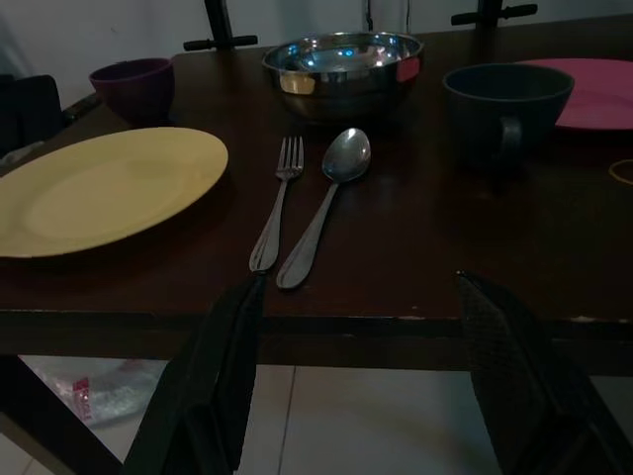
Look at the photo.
Input: How far do you reckon the surface at (388, 170) is from the surface at (236, 113)? [millimetres]
Output: 241 mm
Input: Report the depth value at the surface at (388, 170). [millimetres]
Output: 341 mm
Input: What distance separates the surface at (594, 256) from the camera? [millimetres]
Output: 233 mm
